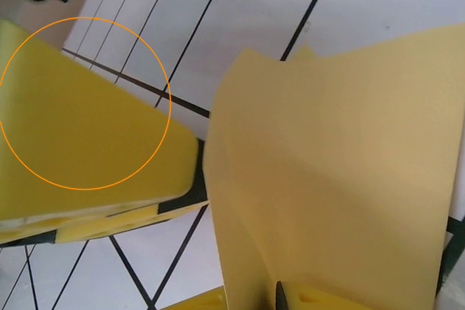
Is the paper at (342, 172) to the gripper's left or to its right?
right

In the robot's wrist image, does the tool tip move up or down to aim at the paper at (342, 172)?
up

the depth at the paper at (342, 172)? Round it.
approx. 11 centimeters

